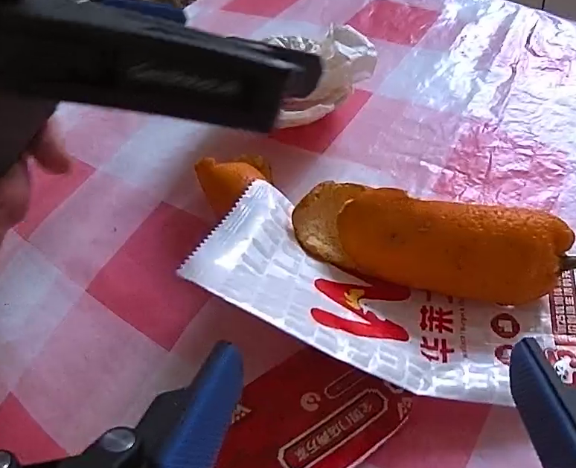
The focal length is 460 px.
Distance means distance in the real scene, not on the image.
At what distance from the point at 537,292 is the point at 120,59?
14.6 centimetres

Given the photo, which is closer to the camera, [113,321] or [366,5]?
[113,321]

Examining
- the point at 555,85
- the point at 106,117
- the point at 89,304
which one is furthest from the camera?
the point at 106,117

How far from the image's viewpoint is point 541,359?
0.09 meters

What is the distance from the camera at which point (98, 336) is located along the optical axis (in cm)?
17.4

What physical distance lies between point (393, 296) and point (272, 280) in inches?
1.75

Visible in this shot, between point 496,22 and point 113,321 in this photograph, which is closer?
point 113,321

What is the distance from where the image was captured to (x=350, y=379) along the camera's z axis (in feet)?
0.48

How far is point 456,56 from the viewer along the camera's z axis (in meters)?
0.25

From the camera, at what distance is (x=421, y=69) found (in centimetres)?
24.7

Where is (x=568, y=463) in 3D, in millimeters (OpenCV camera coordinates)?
(51, 45, 67)

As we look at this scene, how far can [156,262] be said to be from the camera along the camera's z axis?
7.56 inches

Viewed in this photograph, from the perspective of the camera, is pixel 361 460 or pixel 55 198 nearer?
pixel 361 460

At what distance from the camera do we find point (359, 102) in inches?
9.28

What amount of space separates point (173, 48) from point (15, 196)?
77 mm

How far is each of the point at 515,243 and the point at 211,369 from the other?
104 mm

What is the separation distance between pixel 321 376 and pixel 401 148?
0.379ft

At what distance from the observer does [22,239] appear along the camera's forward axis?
0.705 ft

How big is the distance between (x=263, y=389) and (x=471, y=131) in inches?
6.13

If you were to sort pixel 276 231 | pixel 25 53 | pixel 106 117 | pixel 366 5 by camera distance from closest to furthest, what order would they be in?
1. pixel 25 53
2. pixel 276 231
3. pixel 106 117
4. pixel 366 5

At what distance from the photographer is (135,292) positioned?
0.18m

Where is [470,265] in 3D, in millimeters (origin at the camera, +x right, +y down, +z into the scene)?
(61, 11, 145)

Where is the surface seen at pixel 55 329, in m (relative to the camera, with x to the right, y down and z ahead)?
(-0.103, 0.040, 0.178)
